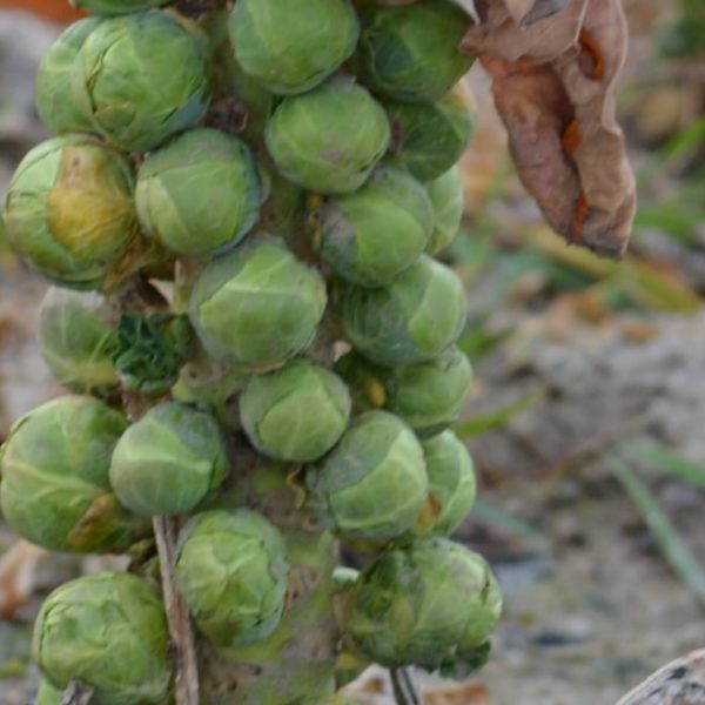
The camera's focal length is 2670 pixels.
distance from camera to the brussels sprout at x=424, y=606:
669 mm
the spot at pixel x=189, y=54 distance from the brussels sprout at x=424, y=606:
150 mm
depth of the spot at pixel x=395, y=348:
659 mm
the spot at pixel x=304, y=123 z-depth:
631 mm
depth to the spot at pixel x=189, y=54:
635 mm
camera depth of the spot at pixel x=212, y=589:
645 mm
